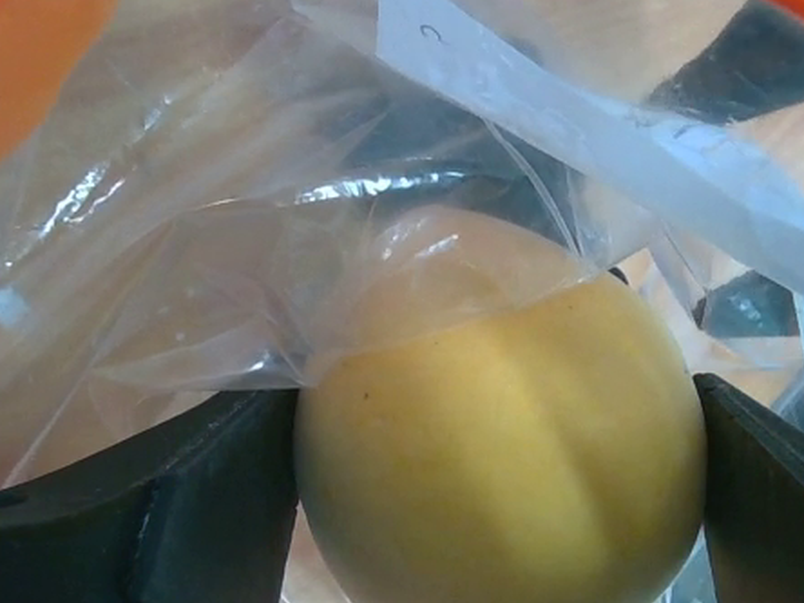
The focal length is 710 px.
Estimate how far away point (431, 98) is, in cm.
19.9
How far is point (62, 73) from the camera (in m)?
0.148
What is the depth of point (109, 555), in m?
0.073
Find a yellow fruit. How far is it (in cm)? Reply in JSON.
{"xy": [500, 466], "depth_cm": 10.2}
